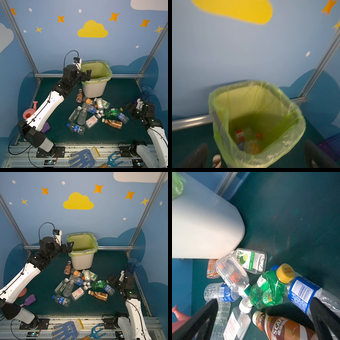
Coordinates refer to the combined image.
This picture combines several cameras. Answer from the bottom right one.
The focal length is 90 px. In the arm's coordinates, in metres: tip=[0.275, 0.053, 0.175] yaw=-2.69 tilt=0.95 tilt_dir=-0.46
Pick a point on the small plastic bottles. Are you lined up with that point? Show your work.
Small plastic bottles: at (265, 292)
Where the gripper would land if lowered vertically: (299, 289)
Offset right in the picture: about -0.074 m
Offset up in the picture: about -0.012 m
Picture right, in the arm's axes = (cos(yaw), sin(yaw)) = (cos(-2.69), sin(-2.69)) = (-0.900, -0.436)
Picture up, in the arm's axes = (-sin(yaw), cos(yaw)) = (0.436, -0.900)
Move = offset right * picture right + offset up * picture up = -0.074 * (-0.900, -0.436) + (-0.012) * (0.436, -0.900) = (0.061, 0.043) m
New position = tip + move = (0.275, 0.053) + (0.061, 0.043) = (0.336, 0.096) m
Distance to move = sqrt(0.061^2 + 0.043^2) = 0.075 m
Lined up (within 0.02 m)? 0.075 >= 0.02, so no
